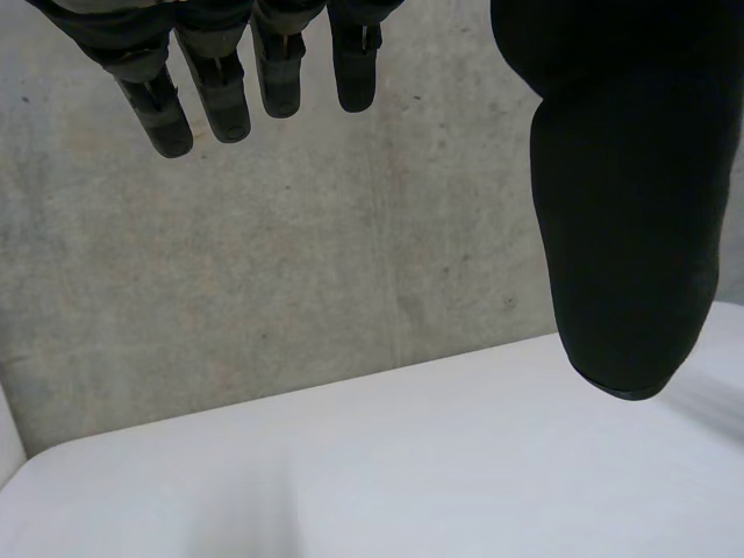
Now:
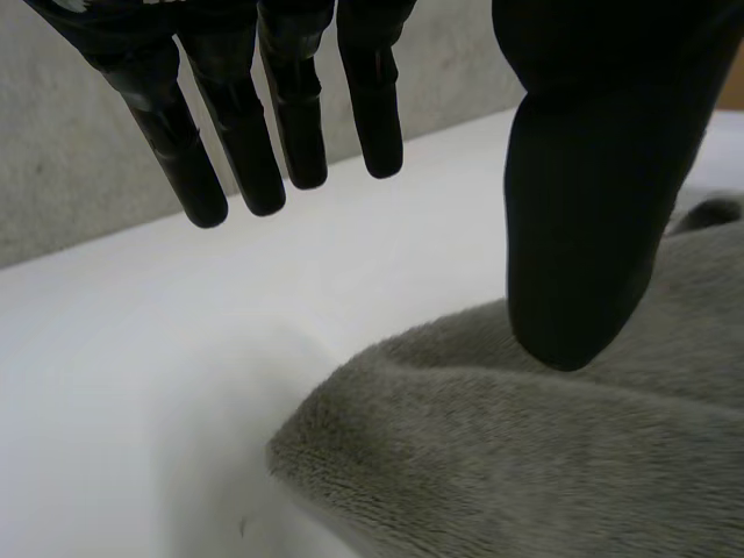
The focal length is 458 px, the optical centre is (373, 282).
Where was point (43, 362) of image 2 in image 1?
[255, 520]
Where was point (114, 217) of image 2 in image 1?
[305, 376]
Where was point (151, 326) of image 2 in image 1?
[335, 505]
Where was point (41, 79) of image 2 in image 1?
[282, 275]
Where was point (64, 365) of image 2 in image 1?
[270, 529]
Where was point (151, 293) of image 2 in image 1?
[334, 467]
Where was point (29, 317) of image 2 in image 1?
[242, 467]
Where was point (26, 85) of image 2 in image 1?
[272, 278]
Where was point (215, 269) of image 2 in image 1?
[386, 453]
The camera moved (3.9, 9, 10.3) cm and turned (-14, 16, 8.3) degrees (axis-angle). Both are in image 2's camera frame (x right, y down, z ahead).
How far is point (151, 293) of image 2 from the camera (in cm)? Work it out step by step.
In image 1: (334, 467)
Lens distortion: small
Corrected for the turn = (334, 467) rotated by (14, -16, -8.3) degrees = (225, 365)
Parallax in x = 225 - 151 = 74 px
Pixels from centre = 225 - 373 = -148 px
Depth = (focal length · move right - pixels from centre · move ahead) / parallax = (458 · 3.9 - (-148) · 10.3) / 74 = (1786.2 - (-1524.4)) / 74 = 3310.6 / 74 = 44.7 cm
